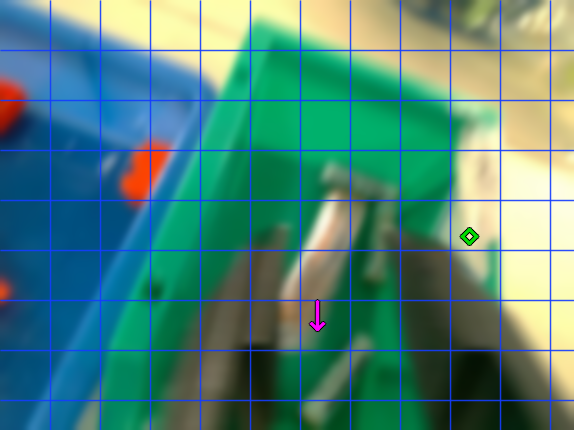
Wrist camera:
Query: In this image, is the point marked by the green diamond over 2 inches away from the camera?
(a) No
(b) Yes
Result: (b) Yes
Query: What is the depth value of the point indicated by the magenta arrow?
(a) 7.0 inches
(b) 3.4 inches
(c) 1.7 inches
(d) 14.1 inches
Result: (a) 7.0 inches
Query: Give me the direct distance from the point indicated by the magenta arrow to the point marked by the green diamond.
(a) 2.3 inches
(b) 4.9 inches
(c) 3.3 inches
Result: (c) 3.3 inches
